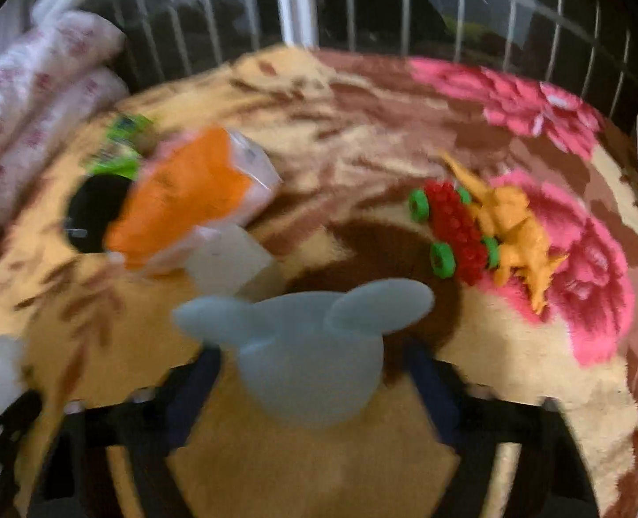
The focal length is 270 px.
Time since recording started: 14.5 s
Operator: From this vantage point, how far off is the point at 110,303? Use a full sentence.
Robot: The distance from the camera to the point at 110,303 is 14.0 centimetres.
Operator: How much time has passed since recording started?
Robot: 14.5 s
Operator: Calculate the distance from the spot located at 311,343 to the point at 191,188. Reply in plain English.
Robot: Straight-line distance, the spot located at 311,343 to the point at 191,188: 11.7 centimetres.
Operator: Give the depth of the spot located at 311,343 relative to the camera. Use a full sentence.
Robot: From the viewpoint of this photo, the spot located at 311,343 is 7.9 centimetres away.
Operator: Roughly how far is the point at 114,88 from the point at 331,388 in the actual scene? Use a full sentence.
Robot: The direct distance between the point at 114,88 and the point at 331,388 works out to 72.2 centimetres.
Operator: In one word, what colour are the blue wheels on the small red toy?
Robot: Green
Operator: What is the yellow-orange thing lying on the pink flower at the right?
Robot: It looks like a plastic toy dinosaur.
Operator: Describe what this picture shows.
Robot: A robot gripper's two dark fingers are at the bottom of a view of a flower-patterned blanket, with a pale rounded object with two ear-like parts, small toys and an orange and white packet lying on it.
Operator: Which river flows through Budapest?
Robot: The Danube
